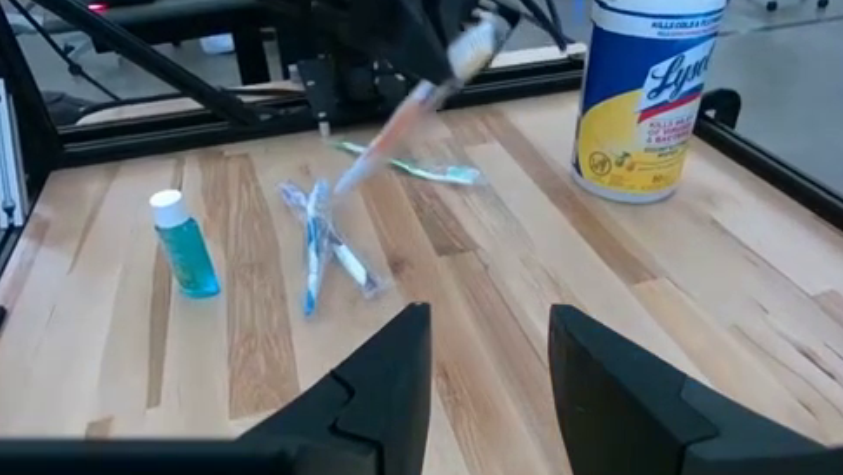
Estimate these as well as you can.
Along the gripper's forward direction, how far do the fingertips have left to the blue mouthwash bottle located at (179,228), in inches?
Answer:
The blue mouthwash bottle located at (179,228): 11.6 inches.
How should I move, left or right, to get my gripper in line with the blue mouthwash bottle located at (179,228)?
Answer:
Looks like left.
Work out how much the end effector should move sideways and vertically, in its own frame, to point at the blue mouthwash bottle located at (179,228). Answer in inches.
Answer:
Move the gripper 8.0 inches left and 3.5 inches down.
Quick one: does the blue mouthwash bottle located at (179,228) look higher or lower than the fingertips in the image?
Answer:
The blue mouthwash bottle located at (179,228) is higher in the image.
